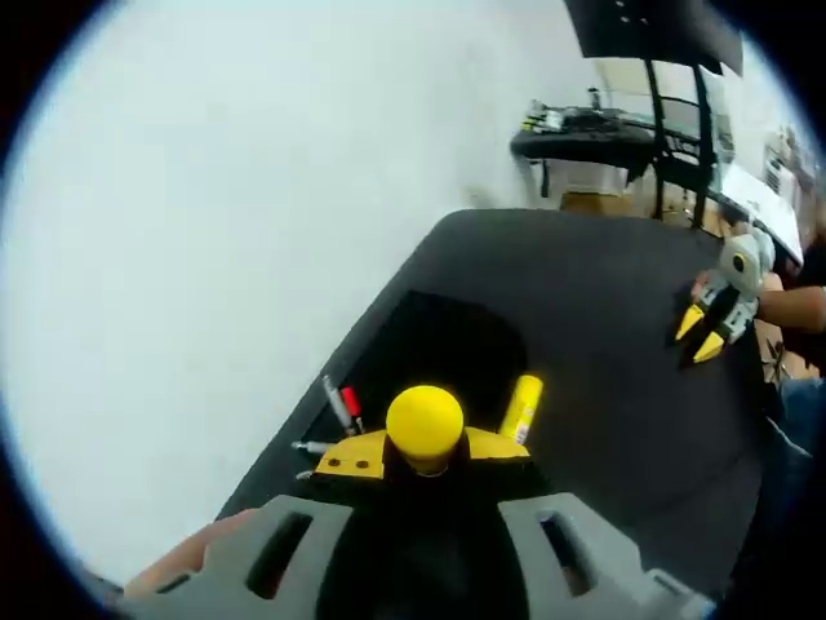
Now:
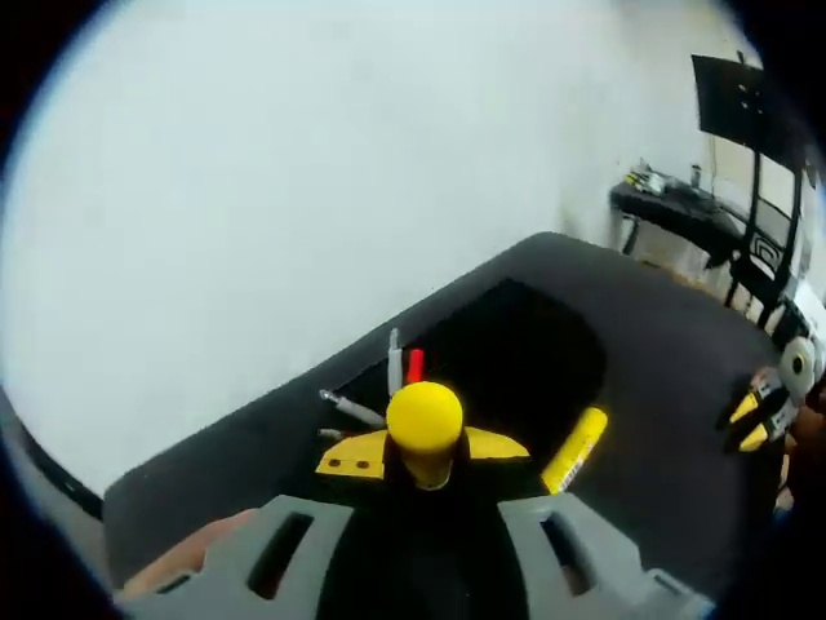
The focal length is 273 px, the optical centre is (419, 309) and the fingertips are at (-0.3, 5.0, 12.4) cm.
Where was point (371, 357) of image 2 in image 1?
[320, 403]
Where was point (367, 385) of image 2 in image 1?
[324, 422]
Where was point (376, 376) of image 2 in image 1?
[328, 413]
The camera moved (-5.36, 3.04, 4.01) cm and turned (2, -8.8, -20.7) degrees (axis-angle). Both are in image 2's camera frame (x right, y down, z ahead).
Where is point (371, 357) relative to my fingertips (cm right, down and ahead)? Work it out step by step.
In image 1: (320, 403)
Lens distortion: too large to triangulate
Estimated depth: about 36.7 cm
Right of the camera: about -6.6 cm
Down from the camera: about 6.5 cm
From the fingertips = (right, down, depth) - fingertips = (-6.6, 6.5, 36.7) - (-0.3, 5.0, 12.4) = (-6.3, 1.5, 24.3) cm
Between the fingers? no
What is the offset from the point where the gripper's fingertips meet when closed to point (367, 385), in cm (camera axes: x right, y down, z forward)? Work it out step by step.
In image 1: (324, 422)
Lens distortion: too large to triangulate
Estimated depth: about 21.0 cm
Right of the camera: about -4.2 cm
Down from the camera: about 6.1 cm
From the fingertips = (right, down, depth) - fingertips = (-4.2, 6.1, 21.0) - (-0.3, 5.0, 12.4) = (-3.9, 1.1, 8.6) cm
Between the fingers? no
